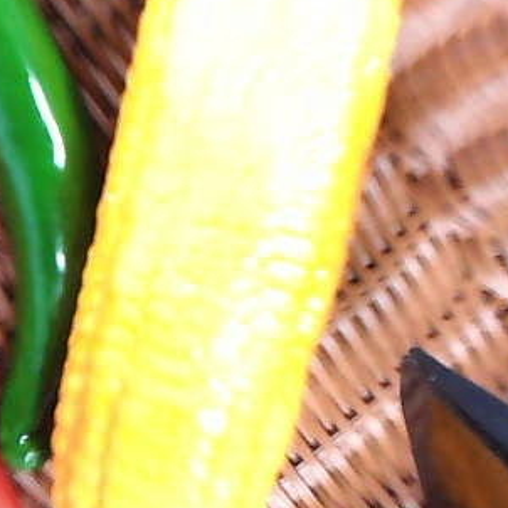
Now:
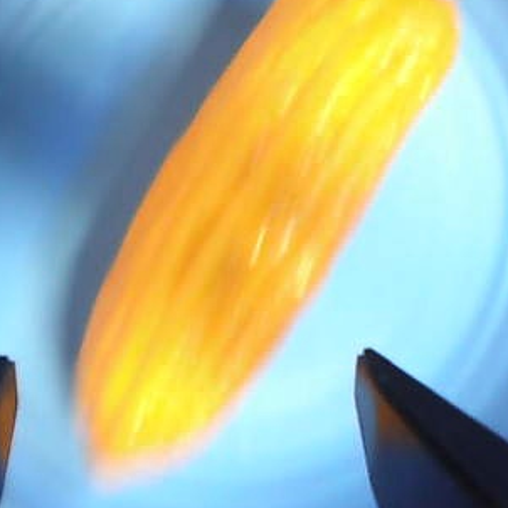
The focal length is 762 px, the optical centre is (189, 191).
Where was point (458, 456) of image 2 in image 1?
on the gripper
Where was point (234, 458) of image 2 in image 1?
out of view
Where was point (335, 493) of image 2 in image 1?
out of view
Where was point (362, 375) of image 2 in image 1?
on the gripper
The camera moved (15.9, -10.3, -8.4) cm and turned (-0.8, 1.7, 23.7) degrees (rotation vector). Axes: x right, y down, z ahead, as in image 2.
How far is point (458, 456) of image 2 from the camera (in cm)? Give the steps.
In image 1: it moves with the camera, so can't triangulate
Depth: about 8.8 cm
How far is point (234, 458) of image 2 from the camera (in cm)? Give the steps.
In image 1: out of view, so can't triangulate
Depth: about 24.5 cm
